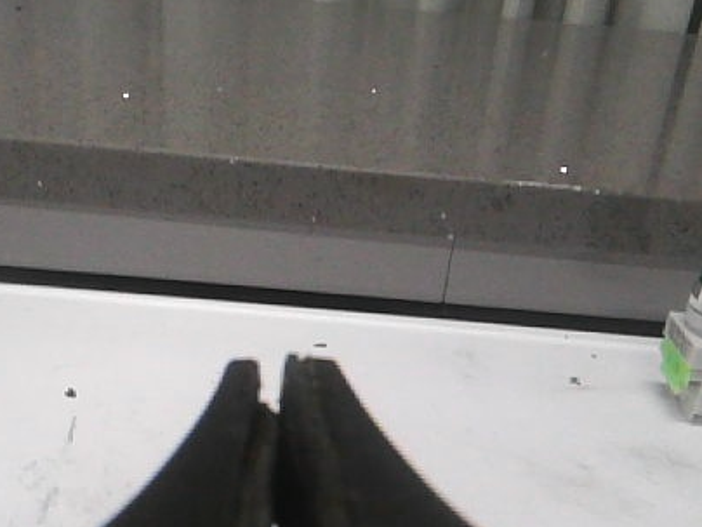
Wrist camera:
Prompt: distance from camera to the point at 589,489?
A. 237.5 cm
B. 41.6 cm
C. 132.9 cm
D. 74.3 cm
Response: B. 41.6 cm

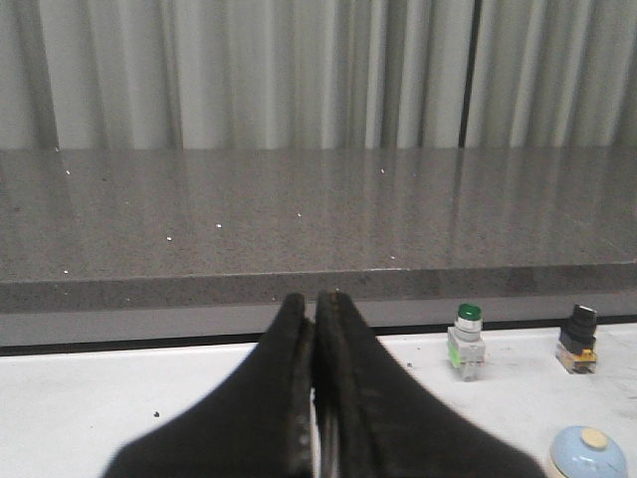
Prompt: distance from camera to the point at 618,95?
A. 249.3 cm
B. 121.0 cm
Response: B. 121.0 cm

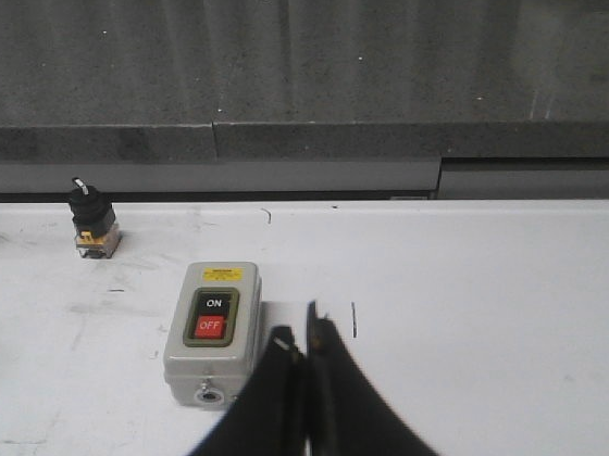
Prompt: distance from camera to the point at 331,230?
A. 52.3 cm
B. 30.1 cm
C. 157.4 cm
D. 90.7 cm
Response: A. 52.3 cm

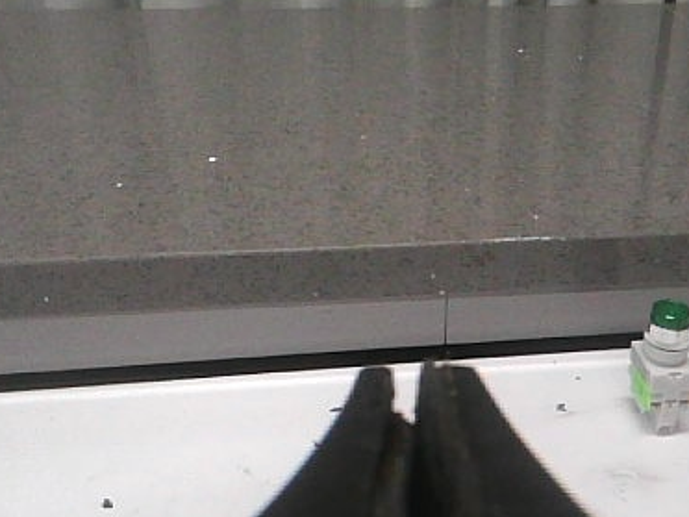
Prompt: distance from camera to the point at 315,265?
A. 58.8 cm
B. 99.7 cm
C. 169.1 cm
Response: A. 58.8 cm

